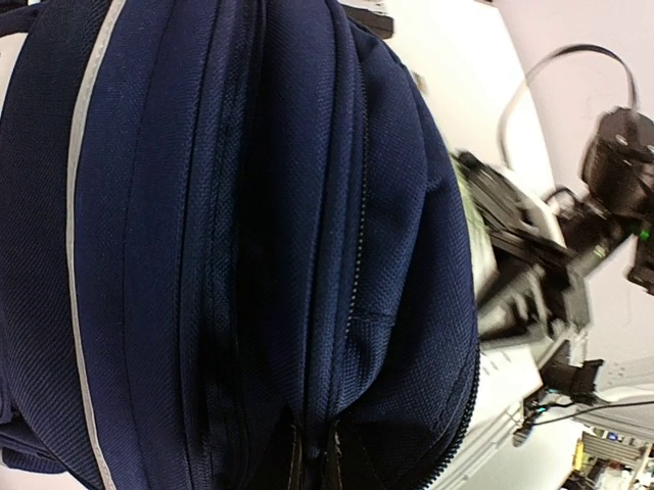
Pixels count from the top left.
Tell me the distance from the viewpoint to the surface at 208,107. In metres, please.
The camera is 0.07 m from the surface at 208,107.
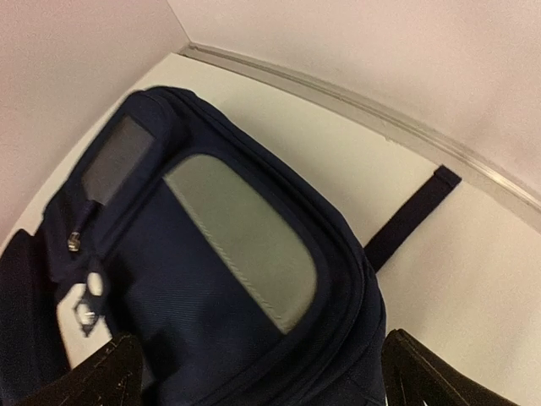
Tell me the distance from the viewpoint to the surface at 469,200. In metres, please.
The camera is 0.23 m from the surface at 469,200.
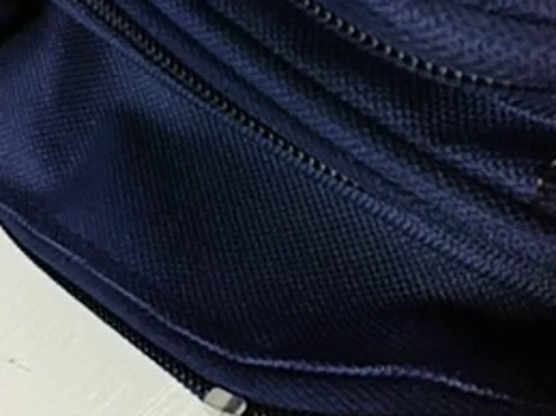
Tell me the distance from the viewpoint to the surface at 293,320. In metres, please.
The camera is 0.10 m from the surface at 293,320.
